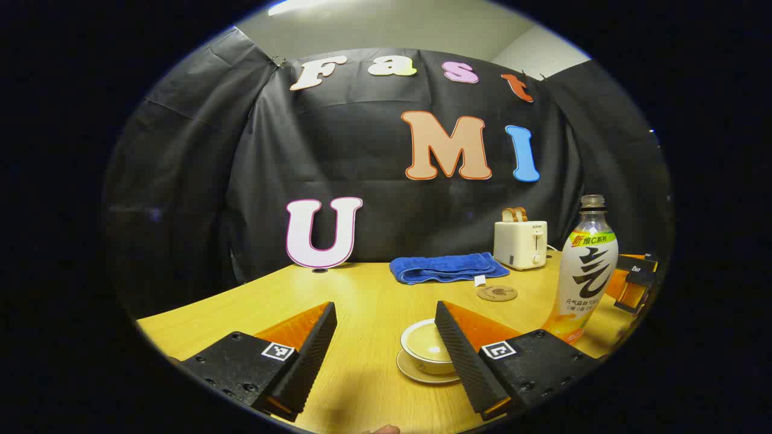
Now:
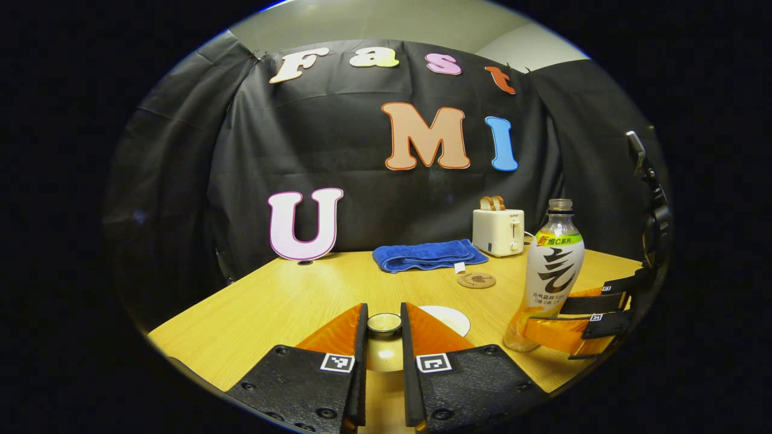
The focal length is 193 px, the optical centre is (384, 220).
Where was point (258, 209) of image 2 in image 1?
[276, 215]
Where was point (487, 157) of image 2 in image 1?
[508, 167]
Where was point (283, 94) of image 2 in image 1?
[304, 101]
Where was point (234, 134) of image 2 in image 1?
[255, 139]
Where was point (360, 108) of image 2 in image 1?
[380, 117]
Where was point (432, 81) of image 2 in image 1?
[451, 89]
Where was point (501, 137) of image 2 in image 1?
[522, 146]
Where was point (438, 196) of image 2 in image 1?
[459, 207]
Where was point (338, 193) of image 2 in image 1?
[357, 202]
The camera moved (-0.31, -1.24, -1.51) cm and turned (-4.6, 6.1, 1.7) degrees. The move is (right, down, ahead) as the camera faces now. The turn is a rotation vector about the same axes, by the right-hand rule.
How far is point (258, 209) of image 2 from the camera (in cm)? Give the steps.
In image 1: (276, 215)
Lens distortion: too large to triangulate
Depth ≈ 58.7 cm
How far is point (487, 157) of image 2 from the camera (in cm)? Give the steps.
In image 1: (508, 167)
Lens distortion: too large to triangulate
Depth ≈ 65.3 cm
